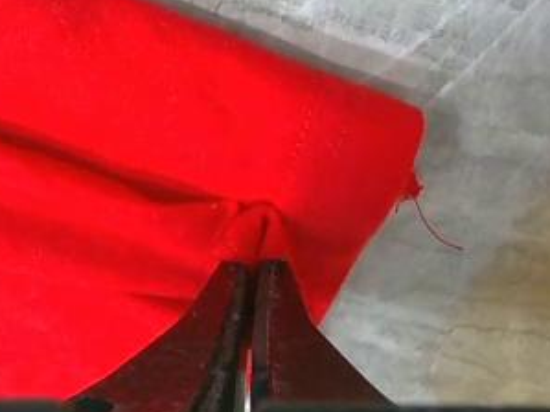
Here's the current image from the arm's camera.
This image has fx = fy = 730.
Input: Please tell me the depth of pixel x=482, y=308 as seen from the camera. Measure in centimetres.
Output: It's 15.7 centimetres away.
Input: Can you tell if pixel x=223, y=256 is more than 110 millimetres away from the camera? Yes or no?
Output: yes
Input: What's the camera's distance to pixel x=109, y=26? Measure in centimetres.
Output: Pixel x=109, y=26 sits about 12.6 centimetres away.
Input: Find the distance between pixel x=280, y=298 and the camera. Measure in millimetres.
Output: Depth: 119 millimetres.
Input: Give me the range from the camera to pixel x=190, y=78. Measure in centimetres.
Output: Somewhere near 13.0 centimetres.
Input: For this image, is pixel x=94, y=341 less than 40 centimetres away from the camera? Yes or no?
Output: yes
